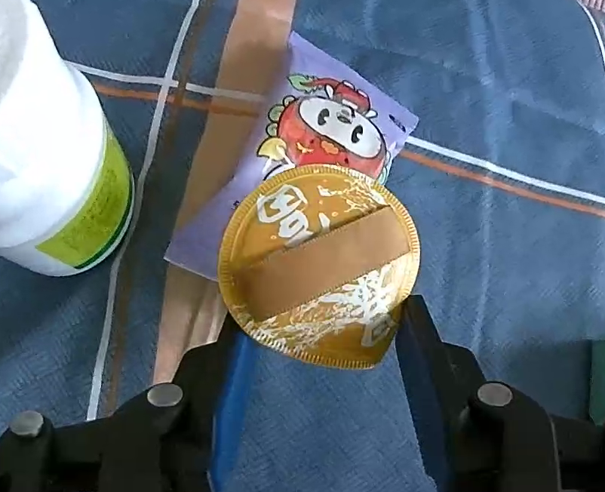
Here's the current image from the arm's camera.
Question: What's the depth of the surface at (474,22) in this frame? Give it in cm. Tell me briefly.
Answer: It's roughly 20.8 cm from the lens.

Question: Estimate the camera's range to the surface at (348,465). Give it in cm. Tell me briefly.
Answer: Its depth is about 15.3 cm.

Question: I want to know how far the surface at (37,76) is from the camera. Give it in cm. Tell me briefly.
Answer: Estimated at 7.7 cm.

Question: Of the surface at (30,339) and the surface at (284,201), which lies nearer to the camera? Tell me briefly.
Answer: The surface at (284,201) is closer to the camera.

